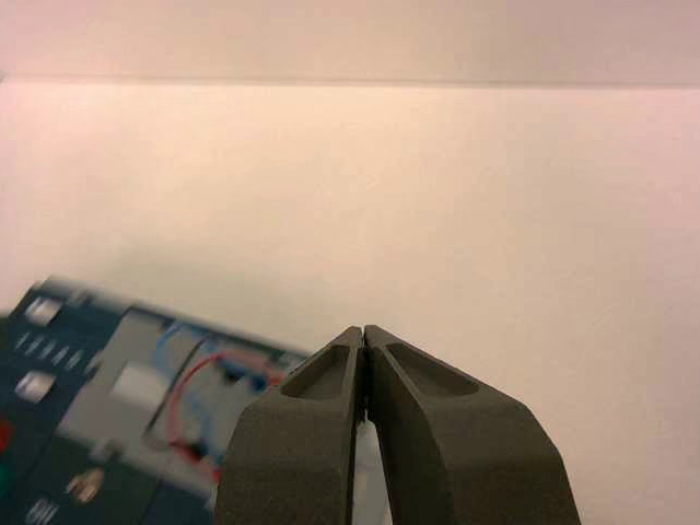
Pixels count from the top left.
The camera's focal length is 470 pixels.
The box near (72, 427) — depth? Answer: 0.332 meters
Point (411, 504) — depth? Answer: 0.100 meters
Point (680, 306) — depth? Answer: 0.401 meters
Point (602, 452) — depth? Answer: 0.352 meters
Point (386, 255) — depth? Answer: 0.471 meters
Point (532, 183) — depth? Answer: 0.491 meters
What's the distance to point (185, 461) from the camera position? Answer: 0.307 meters
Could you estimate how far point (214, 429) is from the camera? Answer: 0.316 meters
